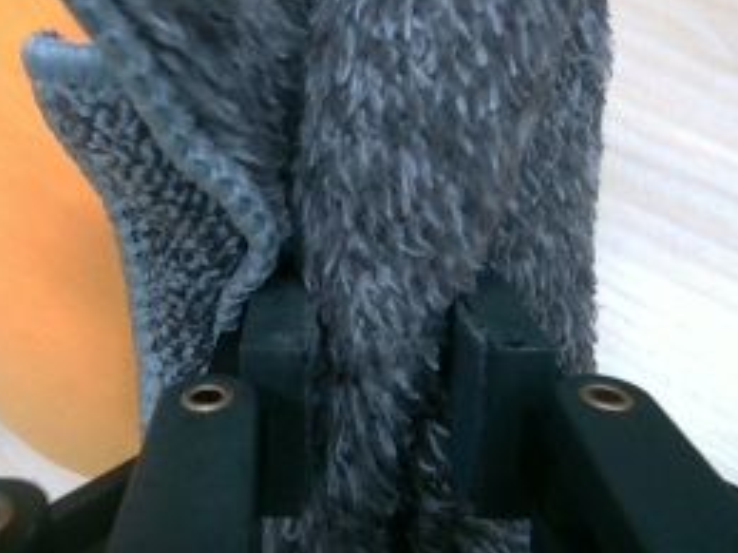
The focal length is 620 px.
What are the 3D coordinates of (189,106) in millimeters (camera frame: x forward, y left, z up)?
(80, 24, 23)

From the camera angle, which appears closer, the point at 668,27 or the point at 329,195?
the point at 329,195

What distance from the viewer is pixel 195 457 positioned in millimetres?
59

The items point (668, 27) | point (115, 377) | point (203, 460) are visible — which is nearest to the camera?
point (203, 460)

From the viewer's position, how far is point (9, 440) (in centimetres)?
17.1

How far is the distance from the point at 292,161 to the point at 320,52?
1.6 centimetres

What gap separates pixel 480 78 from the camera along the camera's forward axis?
81 millimetres

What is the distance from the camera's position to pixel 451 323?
0.085 metres

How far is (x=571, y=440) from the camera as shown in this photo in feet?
0.216

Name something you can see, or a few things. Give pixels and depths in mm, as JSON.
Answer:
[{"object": "grey fuzzy cloth", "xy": [397, 132], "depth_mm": 81}]

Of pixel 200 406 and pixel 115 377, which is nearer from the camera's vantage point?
pixel 200 406

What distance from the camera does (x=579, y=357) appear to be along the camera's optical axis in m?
0.111

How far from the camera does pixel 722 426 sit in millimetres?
186

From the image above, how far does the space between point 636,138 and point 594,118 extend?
136 millimetres

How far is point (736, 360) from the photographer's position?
19.4cm

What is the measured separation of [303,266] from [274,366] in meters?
0.020

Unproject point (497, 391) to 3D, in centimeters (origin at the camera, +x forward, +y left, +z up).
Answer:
(7.5, -1.5, -1.4)
